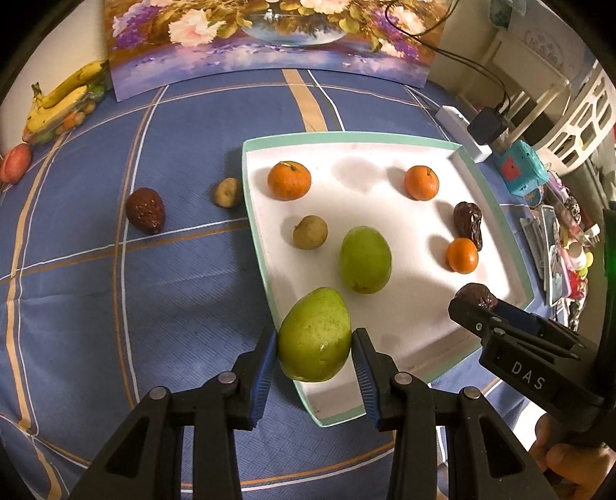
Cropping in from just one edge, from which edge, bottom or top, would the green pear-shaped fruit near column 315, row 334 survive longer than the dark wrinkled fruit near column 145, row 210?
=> top
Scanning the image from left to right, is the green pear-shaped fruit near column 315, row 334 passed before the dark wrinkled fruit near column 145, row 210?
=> no
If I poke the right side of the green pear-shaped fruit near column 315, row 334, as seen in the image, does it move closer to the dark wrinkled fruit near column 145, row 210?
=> yes
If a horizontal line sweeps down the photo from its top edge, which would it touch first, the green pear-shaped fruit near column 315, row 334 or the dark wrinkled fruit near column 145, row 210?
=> the dark wrinkled fruit
